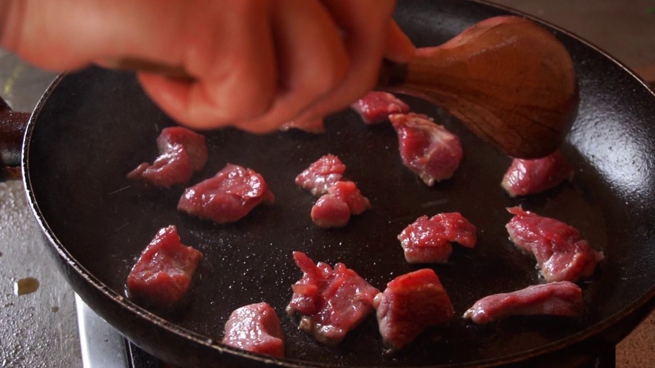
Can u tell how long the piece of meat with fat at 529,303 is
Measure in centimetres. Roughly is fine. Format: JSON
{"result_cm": 5}
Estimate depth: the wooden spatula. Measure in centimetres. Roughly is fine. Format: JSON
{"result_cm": 40}
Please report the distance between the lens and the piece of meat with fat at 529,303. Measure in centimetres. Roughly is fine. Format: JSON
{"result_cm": 40}
